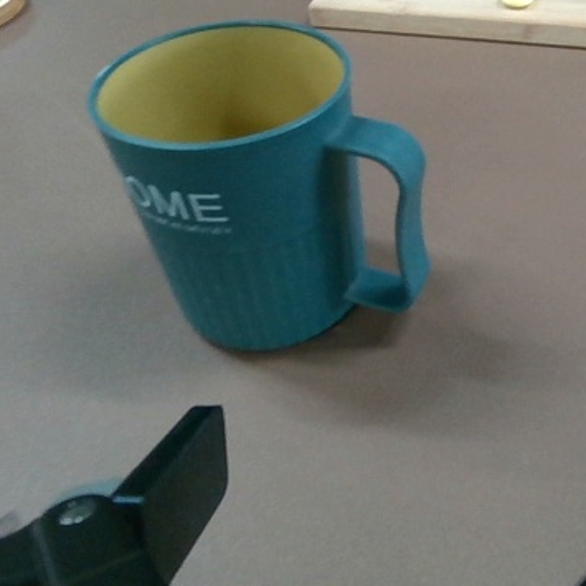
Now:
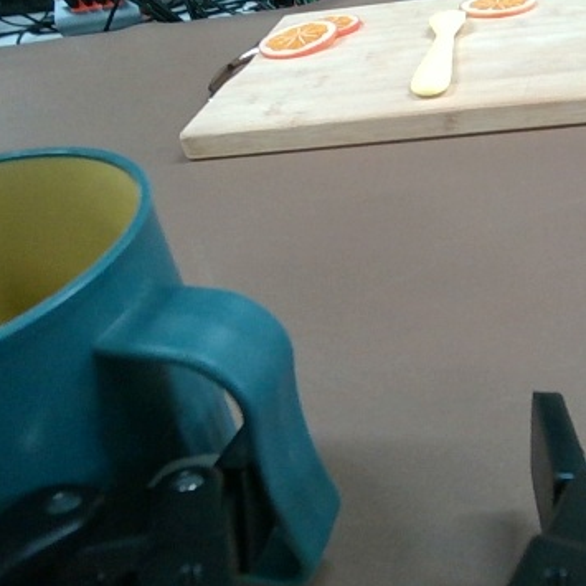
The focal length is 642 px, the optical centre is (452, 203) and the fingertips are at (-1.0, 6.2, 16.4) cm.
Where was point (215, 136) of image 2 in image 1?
[337, 10]
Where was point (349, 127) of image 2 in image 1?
[446, 22]
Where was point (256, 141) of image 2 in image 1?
[370, 20]
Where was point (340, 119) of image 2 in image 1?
[441, 14]
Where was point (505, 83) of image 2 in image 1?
[578, 7]
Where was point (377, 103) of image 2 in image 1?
[471, 5]
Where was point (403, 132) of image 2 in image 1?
[489, 34]
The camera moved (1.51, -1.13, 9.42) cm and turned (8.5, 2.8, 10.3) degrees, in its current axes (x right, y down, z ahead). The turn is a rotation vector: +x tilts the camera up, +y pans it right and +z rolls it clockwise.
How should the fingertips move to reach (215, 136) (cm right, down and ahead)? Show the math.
Same point in image 1: (337, 10)
Lens distortion: small
Corrected for the turn = (337, 10) rotated by (-8.5, -2.8, -10.3) degrees = (285, 134)
Parallax in x = 285 − 215 = 70 px
Pixels from centre = 285 − 452 = -167 px
Depth = (focal length × move right − pixels from centre × move ahead) ÷ parallax = (642 × 1.51 − (-167) × 9.42) ÷ 70 = (969.42 − (-1573.14)) ÷ 70 = 2542.56 ÷ 70 = 36.3 cm
Right of the camera = (x − centre x) × depth ÷ focal length = (215 − 452) × 36.3 ÷ 642 = -13.4 cm
Down from the camera = (y − centre y) × depth ÷ focal length = (136 − 203) × 36.3 ÷ 642 = -3.8 cm
Offset = (right, down, depth) − fingertips = (-13.4, -3.8, 36.3) − (-1.0, 6.2, 16.4) = (-12.4, -10.0, 19.9) cm
Between the fingers? no
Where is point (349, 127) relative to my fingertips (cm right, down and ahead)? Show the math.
Same point in image 1: (446, 22)
Lens distortion: small
Corrected for the turn = (446, 22) rotated by (-8.5, -2.8, -10.3) degrees = (392, 127)
Parallax in x = 392 − 349 = 43 px
Pixels from centre = 392 − 452 = -60 px
Depth = (focal length × move right − pixels from centre × move ahead) ÷ parallax = (642 × 1.51 − (-60) × 9.42) ÷ 43 = (969.42 − (-565.2)) ÷ 43 = 1534.62 ÷ 43 = 35.7 cm
Right of the camera = (x − centre x) × depth ÷ focal length = (349 − 452) × 35.7 ÷ 642 = -5.7 cm
Down from the camera = (y − centre y) × depth ÷ focal length = (127 − 203) × 35.7 ÷ 642 = -4.2 cm
Offset = (right, down, depth) − fingertips = (-5.7, -4.2, 35.7) − (-1.0, 6.2, 16.4) = (-4.7, -10.4, 19.3) cm
Between the fingers? no
